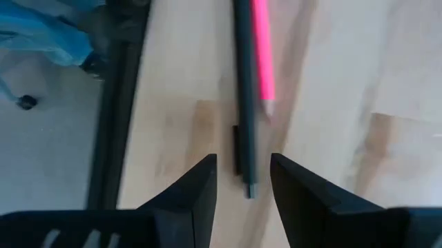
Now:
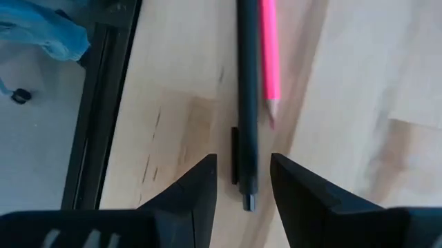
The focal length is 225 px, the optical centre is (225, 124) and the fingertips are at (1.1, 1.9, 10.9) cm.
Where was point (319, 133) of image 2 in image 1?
[310, 129]
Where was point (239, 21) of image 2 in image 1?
[236, 30]
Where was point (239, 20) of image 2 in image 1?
[236, 29]
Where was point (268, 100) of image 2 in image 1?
[264, 100]
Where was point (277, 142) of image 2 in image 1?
[273, 138]
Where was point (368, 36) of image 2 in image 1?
[352, 38]
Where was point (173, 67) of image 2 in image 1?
[178, 74]
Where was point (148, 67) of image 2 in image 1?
[156, 75]
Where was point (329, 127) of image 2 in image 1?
[318, 123]
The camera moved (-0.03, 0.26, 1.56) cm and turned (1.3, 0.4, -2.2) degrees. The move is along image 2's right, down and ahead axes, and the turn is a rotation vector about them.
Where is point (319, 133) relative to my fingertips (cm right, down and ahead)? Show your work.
In image 1: (310, 129)
Lens distortion: small
Without the rotation = (310, 129) rotated by (-1.3, -0.4, 2.2) degrees = (308, 137)
Shift in x = 308 - 319 = -11 px
Pixels from centre = 308 - 225 = 83 px
Depth = (focal length × move right - pixels from centre × move ahead) / shift = (225 × (-0.03) - 83 × 1.56) / (-11) = (-6.75 - 129.48) / (-11) = -136.23 / (-11) = 12.4 cm
Right of the camera = (x - centre x) × depth / focal length = (319 - 225) × 12.4 / 225 = 5.2 cm
Down from the camera = (y - centre y) × depth / focal length = (133 - 124) × 12.4 / 225 = 0.5 cm
Offset = (right, down, depth) - fingertips = (5.2, 0.5, 12.4) - (1.1, 1.9, 10.9) = (4.1, -1.4, 1.5) cm
Between the fingers? no
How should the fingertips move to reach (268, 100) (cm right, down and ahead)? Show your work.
In image 1: (264, 100)
Lens distortion: small
Without the rotation = (264, 100) rotated by (-1.3, -0.4, 2.2) degrees = (263, 107)
Shift in y = 107 - 100 = 7 px, too small to triangulate
Depth ≈ 11.4 cm
Right of the camera = (x - centre x) × depth / focal length = (268 - 225) × 11.4 / 225 = 2.2 cm
Down from the camera = (y - centre y) × depth / focal length = (100 - 124) × 11.4 / 225 = -1.2 cm
Offset = (right, down, depth) - fingertips = (2.2, -1.2, 11.4) - (1.1, 1.9, 10.9) = (1.1, -3.1, 0.5) cm
Between the fingers? no
